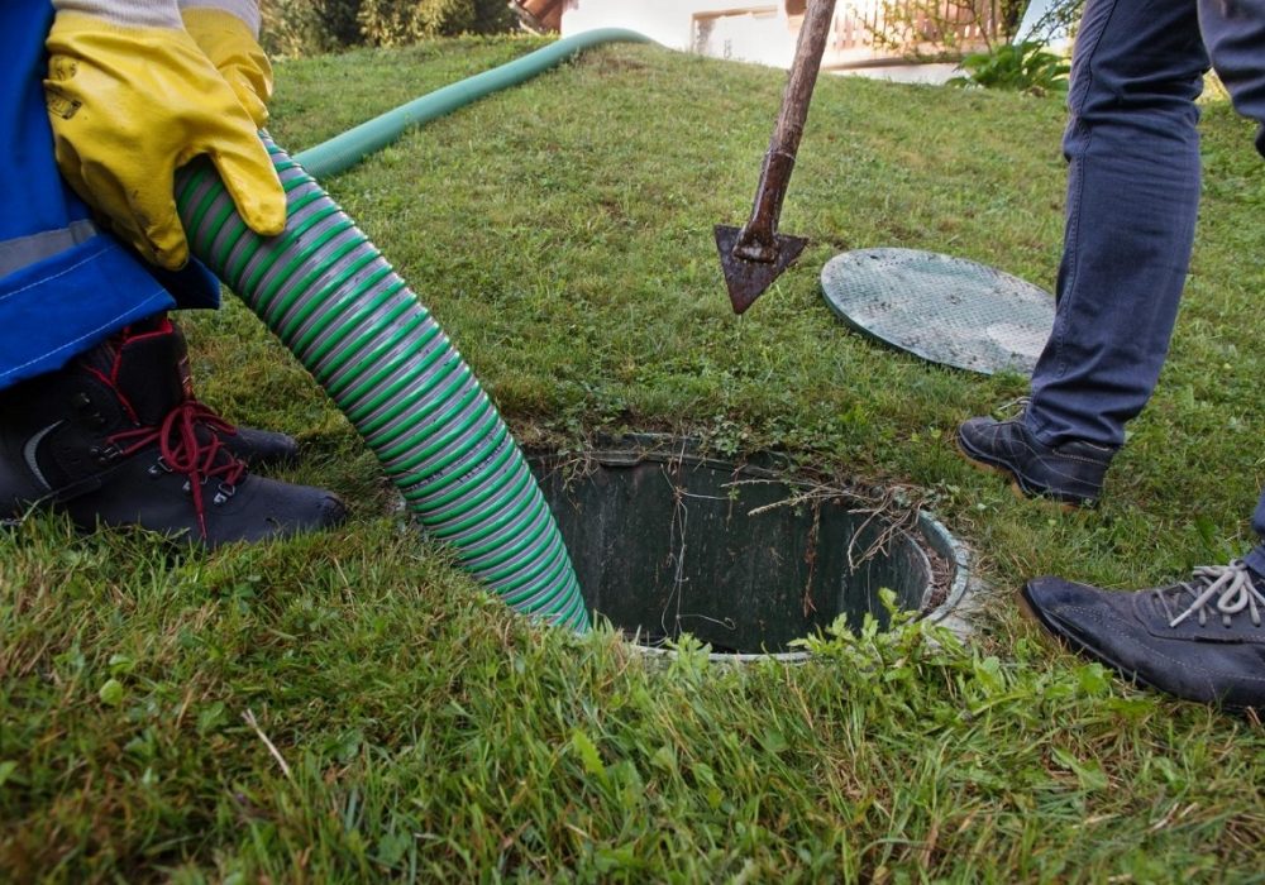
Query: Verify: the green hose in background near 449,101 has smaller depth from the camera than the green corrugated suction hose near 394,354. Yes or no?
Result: no
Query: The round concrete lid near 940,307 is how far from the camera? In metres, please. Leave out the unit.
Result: 2.547
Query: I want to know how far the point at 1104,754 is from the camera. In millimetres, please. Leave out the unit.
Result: 1224
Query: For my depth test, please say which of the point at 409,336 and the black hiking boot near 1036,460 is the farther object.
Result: black hiking boot near 1036,460
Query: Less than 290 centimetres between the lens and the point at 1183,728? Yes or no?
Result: yes
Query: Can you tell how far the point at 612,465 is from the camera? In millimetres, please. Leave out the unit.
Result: 2001
